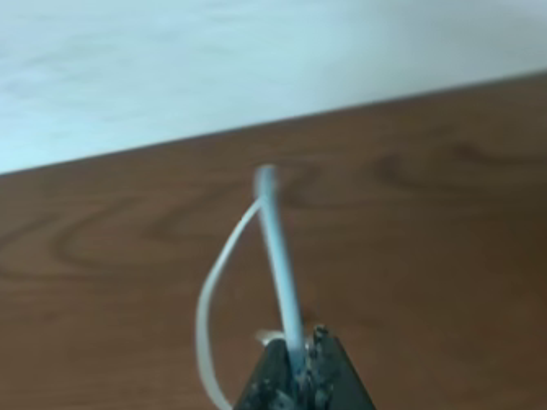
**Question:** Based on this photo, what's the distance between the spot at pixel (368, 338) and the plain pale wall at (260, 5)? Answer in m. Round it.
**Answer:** 0.28

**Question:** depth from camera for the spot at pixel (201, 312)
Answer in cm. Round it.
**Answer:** 46

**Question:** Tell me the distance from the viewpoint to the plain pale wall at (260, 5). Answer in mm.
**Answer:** 427

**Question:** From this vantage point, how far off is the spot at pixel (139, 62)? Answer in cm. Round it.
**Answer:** 47

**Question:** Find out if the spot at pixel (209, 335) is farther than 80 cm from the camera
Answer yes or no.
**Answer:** no

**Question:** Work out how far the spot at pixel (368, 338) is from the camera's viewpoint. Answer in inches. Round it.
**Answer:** 17

